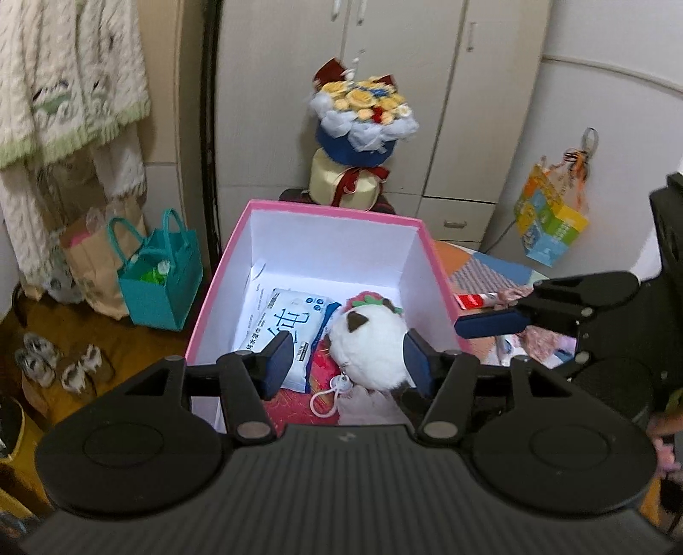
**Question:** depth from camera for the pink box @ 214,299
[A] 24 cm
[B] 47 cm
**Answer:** A

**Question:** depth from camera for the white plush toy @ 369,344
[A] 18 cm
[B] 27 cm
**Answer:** B

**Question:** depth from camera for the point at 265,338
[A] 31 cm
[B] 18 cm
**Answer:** A

